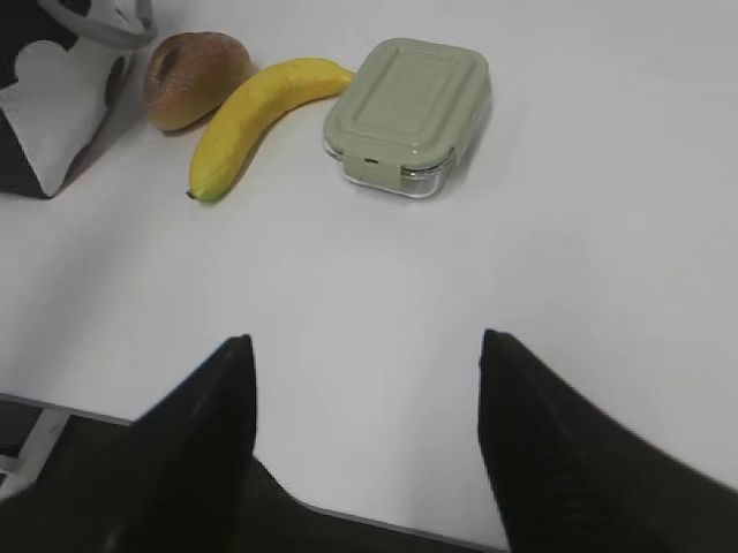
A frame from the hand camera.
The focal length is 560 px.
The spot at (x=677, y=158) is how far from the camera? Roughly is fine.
About 45 cm from the camera.
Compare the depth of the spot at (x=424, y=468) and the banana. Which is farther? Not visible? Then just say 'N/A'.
The banana is the farther one.
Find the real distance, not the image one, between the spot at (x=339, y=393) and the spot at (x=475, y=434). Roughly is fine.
Best guess: 9 cm.
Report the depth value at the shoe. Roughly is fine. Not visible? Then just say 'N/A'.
N/A
